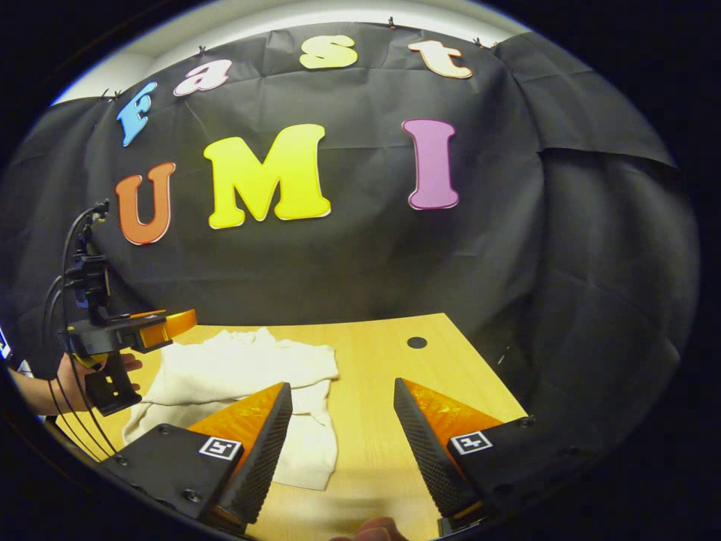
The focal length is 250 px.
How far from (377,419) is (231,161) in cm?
79.6

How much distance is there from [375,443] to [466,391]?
22.3 centimetres

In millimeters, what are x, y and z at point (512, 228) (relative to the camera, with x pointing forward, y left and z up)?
(665, -500, 159)

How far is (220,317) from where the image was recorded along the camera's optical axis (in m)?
0.699

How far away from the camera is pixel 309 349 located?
22.71 inches

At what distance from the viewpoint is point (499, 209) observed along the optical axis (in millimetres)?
658

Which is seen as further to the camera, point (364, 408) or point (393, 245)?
point (393, 245)

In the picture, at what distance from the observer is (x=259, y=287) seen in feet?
2.219

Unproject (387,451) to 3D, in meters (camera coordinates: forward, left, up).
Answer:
(0.286, -0.054, -0.335)

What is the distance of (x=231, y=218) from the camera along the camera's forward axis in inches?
23.67

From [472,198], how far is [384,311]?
1.588ft

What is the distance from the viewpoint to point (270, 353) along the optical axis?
55.6 cm

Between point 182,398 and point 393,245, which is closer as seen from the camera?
point 182,398

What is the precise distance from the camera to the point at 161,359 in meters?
0.439

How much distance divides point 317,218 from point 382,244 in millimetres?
199

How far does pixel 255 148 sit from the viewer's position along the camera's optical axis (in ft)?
1.802

